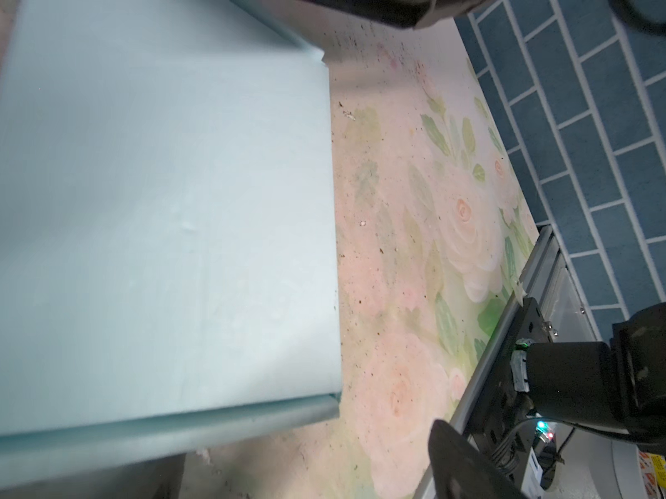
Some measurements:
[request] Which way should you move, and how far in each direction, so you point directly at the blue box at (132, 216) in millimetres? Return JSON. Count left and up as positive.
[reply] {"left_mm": 47, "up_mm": 66}
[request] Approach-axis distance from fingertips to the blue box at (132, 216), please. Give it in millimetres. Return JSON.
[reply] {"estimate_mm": 15}
